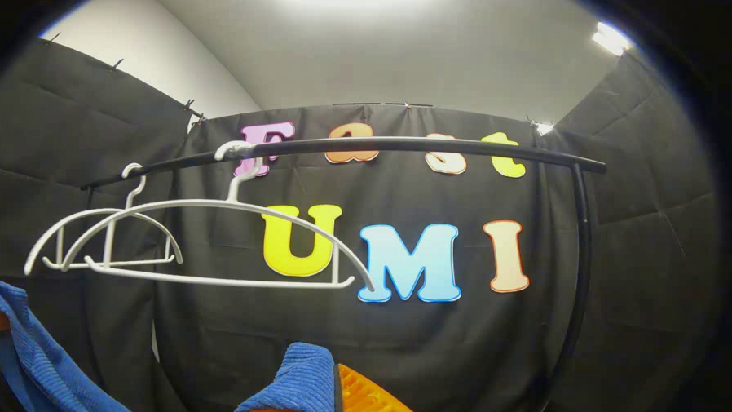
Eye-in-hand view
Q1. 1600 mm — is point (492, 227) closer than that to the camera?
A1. yes

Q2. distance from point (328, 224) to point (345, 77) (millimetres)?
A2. 1699 mm

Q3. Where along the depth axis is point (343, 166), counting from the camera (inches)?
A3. 37.4 in

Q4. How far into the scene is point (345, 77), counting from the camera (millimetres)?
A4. 1946 mm

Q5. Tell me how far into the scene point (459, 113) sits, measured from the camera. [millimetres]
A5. 1157 mm

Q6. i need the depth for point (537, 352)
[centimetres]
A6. 64.3 cm

